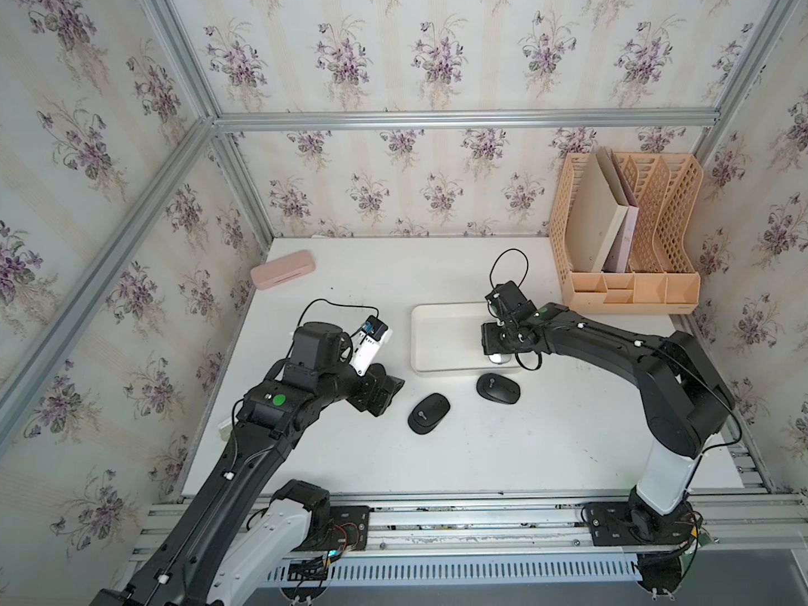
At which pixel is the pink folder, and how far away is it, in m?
(619, 260), 1.003 m
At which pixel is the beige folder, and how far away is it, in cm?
(597, 205), 100.3 cm
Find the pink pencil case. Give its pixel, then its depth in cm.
(274, 271), 111.5 cm
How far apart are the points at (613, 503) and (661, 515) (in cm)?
15.3
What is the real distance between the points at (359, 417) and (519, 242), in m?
0.750
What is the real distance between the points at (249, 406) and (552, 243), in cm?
93.5
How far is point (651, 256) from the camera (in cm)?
109.5
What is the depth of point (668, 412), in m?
0.479
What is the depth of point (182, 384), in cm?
87.2
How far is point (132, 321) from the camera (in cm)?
74.4
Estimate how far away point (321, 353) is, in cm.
55.5
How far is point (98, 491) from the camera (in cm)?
66.3
